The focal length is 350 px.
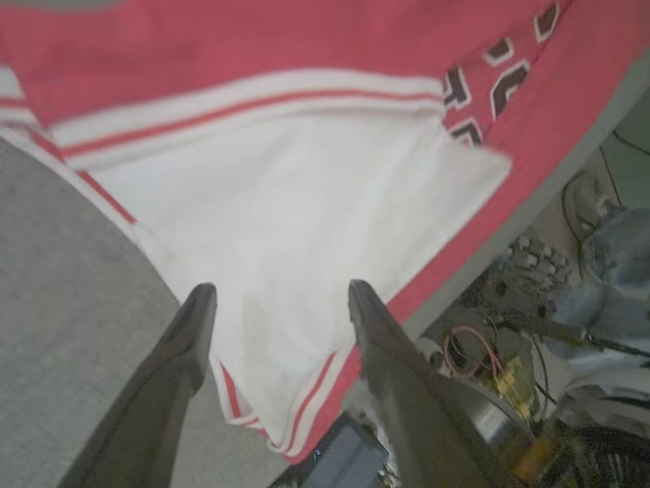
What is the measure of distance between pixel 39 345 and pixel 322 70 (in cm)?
15.8

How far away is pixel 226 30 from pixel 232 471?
0.203m

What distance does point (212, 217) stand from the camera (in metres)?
0.139

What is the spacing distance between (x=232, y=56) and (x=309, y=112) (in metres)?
0.038

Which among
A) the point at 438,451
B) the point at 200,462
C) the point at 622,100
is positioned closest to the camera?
the point at 438,451

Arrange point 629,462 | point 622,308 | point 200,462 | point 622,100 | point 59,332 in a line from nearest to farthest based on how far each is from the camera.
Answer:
point 59,332 → point 200,462 → point 629,462 → point 622,100 → point 622,308

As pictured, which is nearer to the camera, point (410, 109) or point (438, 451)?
point (438, 451)

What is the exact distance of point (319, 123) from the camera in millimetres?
155

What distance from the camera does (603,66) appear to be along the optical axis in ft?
0.877

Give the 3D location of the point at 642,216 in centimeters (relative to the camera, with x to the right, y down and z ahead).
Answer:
(56.5, -4.8, 66.5)

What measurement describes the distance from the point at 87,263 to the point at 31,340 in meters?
0.035

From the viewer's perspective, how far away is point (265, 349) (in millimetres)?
154

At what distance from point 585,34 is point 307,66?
0.222m

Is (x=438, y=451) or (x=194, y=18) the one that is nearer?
(x=438, y=451)

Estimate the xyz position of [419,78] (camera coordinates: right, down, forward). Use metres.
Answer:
(0.044, -0.078, 0.173)

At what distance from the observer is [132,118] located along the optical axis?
0.395ft

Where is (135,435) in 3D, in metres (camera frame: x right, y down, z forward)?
(-0.034, 0.035, 0.056)

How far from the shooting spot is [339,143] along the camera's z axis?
160mm

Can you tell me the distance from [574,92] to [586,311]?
0.466m

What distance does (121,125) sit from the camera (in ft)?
0.390

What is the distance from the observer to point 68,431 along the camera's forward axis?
0.122m

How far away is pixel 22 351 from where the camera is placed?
4.39 inches

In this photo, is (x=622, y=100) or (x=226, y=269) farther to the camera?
(x=622, y=100)
